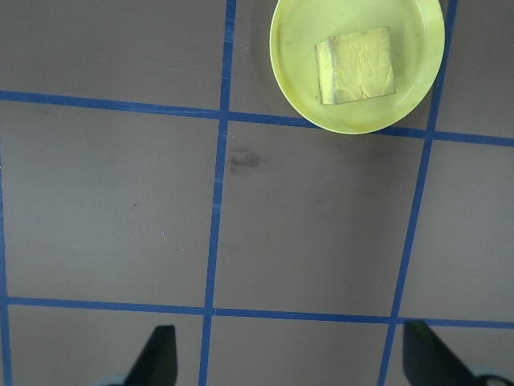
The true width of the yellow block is 0.07m.
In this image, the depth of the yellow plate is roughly 0.39m.
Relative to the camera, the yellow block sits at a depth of 0.35m.
